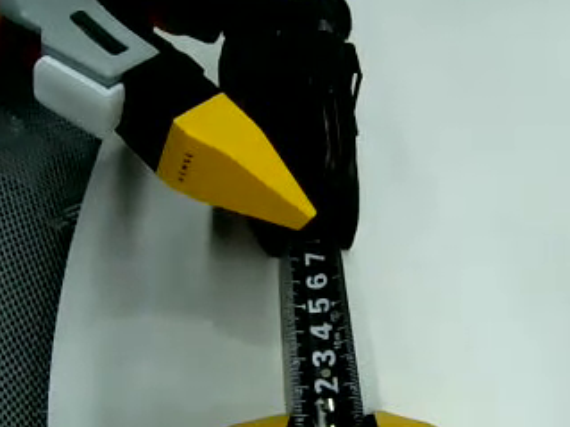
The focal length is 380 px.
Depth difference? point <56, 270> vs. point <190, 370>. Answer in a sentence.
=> Along the optical axis, point <56, 270> is offset behind point <190, 370> by 65 mm.
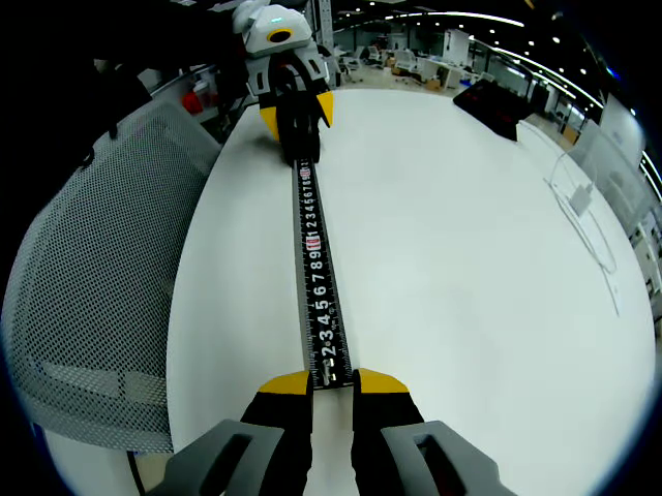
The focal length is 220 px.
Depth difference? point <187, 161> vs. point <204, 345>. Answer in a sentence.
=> Along the optical axis, point <187, 161> is offset behind point <204, 345> by 115 mm.
